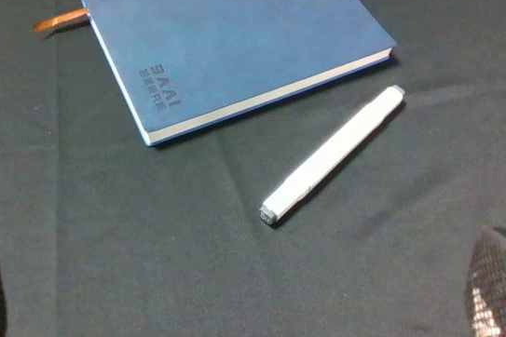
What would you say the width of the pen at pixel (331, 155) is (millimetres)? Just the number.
18

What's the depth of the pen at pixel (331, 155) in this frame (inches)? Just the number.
15.5

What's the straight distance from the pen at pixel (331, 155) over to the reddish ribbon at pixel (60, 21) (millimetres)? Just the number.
236

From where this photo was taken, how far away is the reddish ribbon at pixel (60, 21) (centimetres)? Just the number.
45.2

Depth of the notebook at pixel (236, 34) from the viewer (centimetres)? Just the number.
43.7

